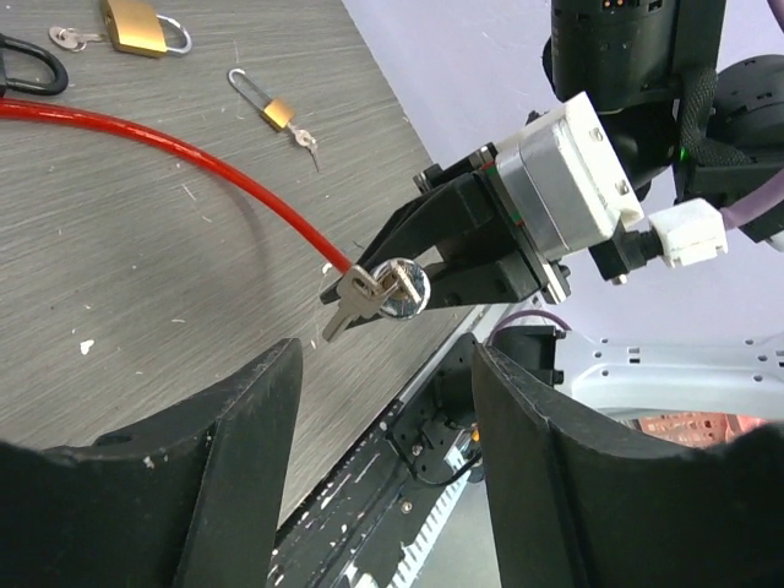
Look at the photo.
Operator: distance camera the small silver key located at <69, 39>
A rough figure will do.
Robot: It's about 37 centimeters away.
Operator: Is the brass padlock located at <131, 21> sitting left or right of the fingertips?
Robot: My answer: left.
Operator: Should you shift left or right to be lined up with the small silver key located at <69, 39>?
Robot: left
Operator: Tell me how far into the scene the brass padlock located at <131, 21> sits, measured from the camera. A rough figure will do.
Robot: Maybe 40 centimeters.
